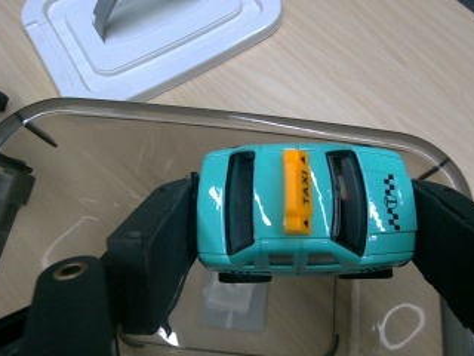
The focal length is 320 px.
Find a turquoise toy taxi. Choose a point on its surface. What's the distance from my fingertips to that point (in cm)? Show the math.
Where the fingertips would meet: pixel (299, 196), depth ≈ 11.2 cm
Turquoise toy taxi: pixel (304, 206), depth ≈ 8.0 cm
Forward = object depth - fingertip depth = 8.0 - 11.2 = -3.2 cm
Right of the fingertips ≈ -0.1 cm
Down from the fingertips ≈ 0.1 cm
Distance = sqrt(forward^2 + right^2 + down^2) = sqrt((-3.2)^2 + (-0.1)^2 + 0.1^2) = 3.2 cm
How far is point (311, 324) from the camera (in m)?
0.25
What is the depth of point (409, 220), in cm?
8.5
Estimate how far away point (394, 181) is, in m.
0.09
